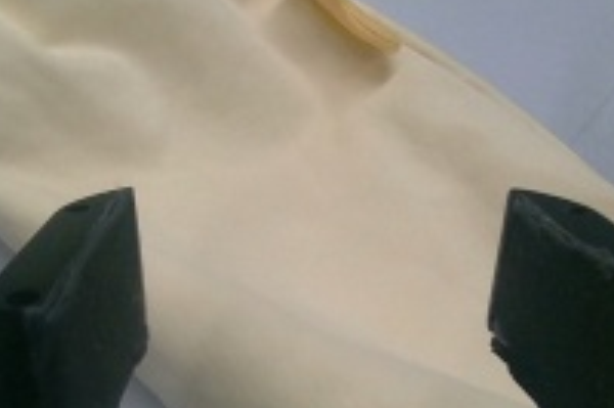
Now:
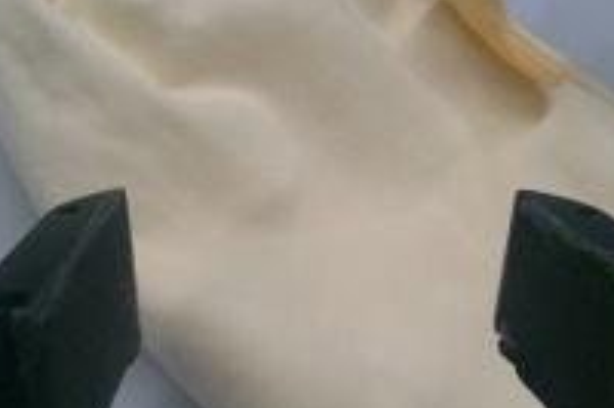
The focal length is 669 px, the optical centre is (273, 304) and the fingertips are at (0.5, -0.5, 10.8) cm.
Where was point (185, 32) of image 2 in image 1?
out of view
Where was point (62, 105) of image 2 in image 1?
out of view
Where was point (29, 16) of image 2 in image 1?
out of view
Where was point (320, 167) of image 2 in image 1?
[184, 118]
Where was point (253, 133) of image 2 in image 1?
[122, 87]
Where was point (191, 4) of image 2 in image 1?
out of view
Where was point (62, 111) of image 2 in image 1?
out of view
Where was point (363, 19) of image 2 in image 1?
out of view
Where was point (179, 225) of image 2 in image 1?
[51, 160]
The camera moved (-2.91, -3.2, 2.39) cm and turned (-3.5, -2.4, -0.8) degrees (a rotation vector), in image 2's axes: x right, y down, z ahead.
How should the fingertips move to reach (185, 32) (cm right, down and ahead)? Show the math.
In image 1: out of view, so can't triangulate
Depth by eye ~ 14.7 cm
Right of the camera = (x - centre x) * depth / focal length = (185 - 273) * 14.7 / 669 = -1.9 cm
Down from the camera = (y - centre y) * depth / focal length = (32 - 304) * 14.7 / 669 = -6.0 cm
From the fingertips = (right, down, depth) - fingertips = (-1.9, -6.0, 14.7) - (0.5, -0.5, 10.8) = (-2.4, -5.5, 3.9) cm
Would the fingertips close on that exact spot? no
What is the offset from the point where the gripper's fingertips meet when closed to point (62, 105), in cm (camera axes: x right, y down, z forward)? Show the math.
In image 1: out of view, so can't triangulate
Depth by eye ~ 13.9 cm
Right of the camera = (x - centre x) * depth / focal length = (62 - 273) * 13.9 / 669 = -4.4 cm
Down from the camera = (y - centre y) * depth / focal length = (105 - 304) * 13.9 / 669 = -4.1 cm
From the fingertips = (right, down, depth) - fingertips = (-4.4, -4.1, 13.9) - (0.5, -0.5, 10.8) = (-4.9, -3.6, 3.1) cm
Would the fingertips close on that exact spot? no
